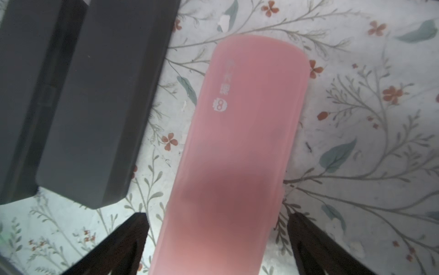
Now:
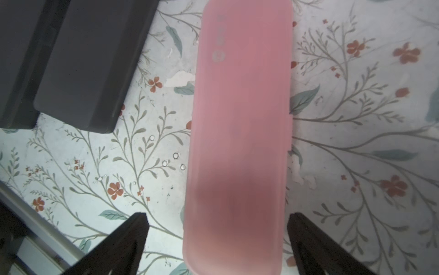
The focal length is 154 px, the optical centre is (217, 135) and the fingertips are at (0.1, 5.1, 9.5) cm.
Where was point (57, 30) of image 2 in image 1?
[57, 88]
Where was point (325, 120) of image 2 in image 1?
[366, 178]
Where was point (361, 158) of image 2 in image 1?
[414, 220]
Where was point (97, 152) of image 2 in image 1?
[109, 221]
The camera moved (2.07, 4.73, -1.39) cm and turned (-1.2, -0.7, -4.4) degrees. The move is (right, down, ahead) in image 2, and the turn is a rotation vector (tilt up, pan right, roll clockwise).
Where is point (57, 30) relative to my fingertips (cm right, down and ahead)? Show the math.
Same point in image 1: (57, 88)
Lens distortion: small, but non-square pixels can throw off triangulation
Estimated depth ~ 16.6 cm
Right of the camera ~ -17.4 cm
Down from the camera ~ -10.6 cm
From the fingertips = (right, down, depth) - fingertips = (-17.4, -10.6, 16.6) - (0.1, 5.1, 9.5) = (-17.5, -15.7, 7.1) cm
Between the fingers? no
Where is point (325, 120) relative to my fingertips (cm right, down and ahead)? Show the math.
Same point in image 1: (366, 178)
Lens distortion: small
With the camera's turn undone = (366, 178) rotated by (1.2, 0.7, 4.4) degrees = (365, 186)
Parallax in y = 186 - 120 = 66 px
Pixels from centre = 186 - 135 = 51 px
Depth = (focal length * move down - pixels from centre * move ahead) / parallax = (154 * 4.73 - 51 * (-1.39)) / 66 = (728.42 - (-70.89)) / 66 = 799.31 / 66 = 12.1 cm
Right of the camera = (x - centre x) * depth / focal length = (325 - 217) * 12.1 / 154 = 8.5 cm
Down from the camera = (y - centre y) * depth / focal length = (120 - 135) * 12.1 / 154 = -1.2 cm
From the fingertips = (right, down, depth) - fingertips = (8.5, -1.2, 12.1) - (0.1, 5.1, 9.5) = (8.4, -6.3, 2.6) cm
Between the fingers? no
